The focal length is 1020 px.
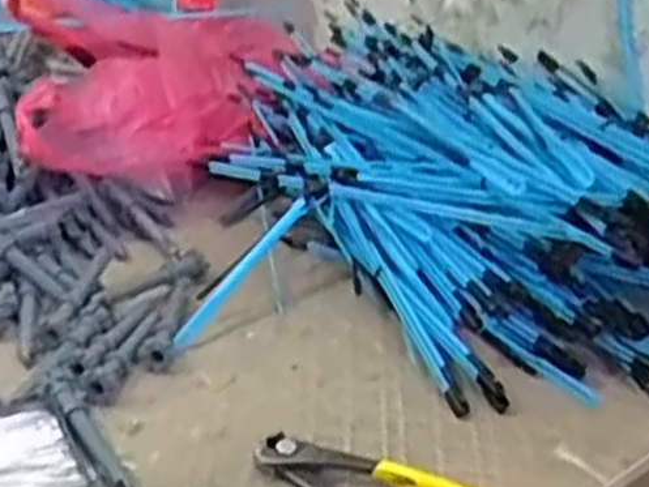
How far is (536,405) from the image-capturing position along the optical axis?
595 millimetres

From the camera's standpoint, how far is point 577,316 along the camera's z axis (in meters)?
0.64

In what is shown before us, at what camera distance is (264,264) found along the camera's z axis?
711 mm

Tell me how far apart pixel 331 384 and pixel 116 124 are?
1.011ft

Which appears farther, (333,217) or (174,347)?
(333,217)

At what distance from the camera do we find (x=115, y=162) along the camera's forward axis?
80.0cm

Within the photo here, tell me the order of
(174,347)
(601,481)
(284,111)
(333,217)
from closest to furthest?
(601,481)
(174,347)
(333,217)
(284,111)

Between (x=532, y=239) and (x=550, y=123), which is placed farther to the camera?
(x=550, y=123)

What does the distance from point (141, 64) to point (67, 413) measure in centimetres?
34.4

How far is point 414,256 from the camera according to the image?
67.8cm

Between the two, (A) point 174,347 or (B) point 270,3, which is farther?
(B) point 270,3

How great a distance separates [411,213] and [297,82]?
0.21 meters

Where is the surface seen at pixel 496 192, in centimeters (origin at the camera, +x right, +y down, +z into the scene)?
(11.2, -3.3, 66.6)

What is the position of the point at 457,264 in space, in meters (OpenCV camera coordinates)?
(0.086, 0.014, 0.662)

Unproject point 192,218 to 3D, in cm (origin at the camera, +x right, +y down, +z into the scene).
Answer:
(-10.8, -2.0, 83.4)

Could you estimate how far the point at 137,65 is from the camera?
80.1 centimetres

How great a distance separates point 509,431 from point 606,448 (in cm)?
5.3

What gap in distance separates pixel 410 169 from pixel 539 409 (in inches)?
8.62

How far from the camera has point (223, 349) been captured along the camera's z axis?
0.64 m

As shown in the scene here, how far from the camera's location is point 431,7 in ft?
3.33

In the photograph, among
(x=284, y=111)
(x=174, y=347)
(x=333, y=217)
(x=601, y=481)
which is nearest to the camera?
(x=601, y=481)

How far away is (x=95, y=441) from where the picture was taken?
529 millimetres

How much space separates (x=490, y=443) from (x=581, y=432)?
0.05 metres
